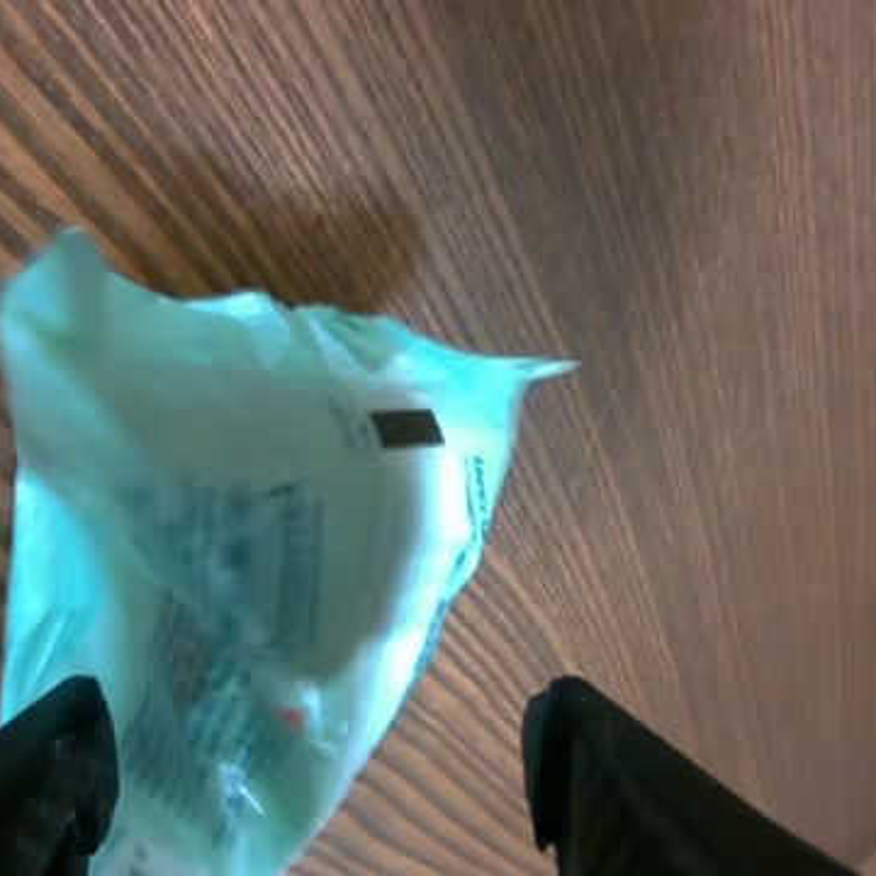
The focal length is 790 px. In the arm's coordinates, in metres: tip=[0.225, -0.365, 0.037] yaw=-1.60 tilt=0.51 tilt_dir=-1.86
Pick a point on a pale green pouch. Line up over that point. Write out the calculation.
Pale green pouch: at (266, 441)
Where the gripper would land: (309, 696)
Gap right in the picture ≈ 0.002 m
Gap up in the picture ≈ 0.028 m
Picture right, in the arm's axes = (cos(yaw), sin(yaw)) = (cos(-1.60), sin(-1.60)) = (-0.029, -1.000)
Picture up, in the arm's axes = (-sin(yaw), cos(yaw)) = (1.000, -0.029)
Move = gap right × picture right + gap up × picture up = 0.002 × (-0.029, -1.000) + 0.028 × (1.000, -0.029) = (0.028, -0.003) m
New position = tip + move = (0.225, -0.365) + (0.028, -0.003) = (0.253, -0.368) m
Length of the move = √(0.028² + (-0.003)²) = 0.028 m
Lined up before moving (within 0.02 m)? 0.028 ≥ 0.02, so no
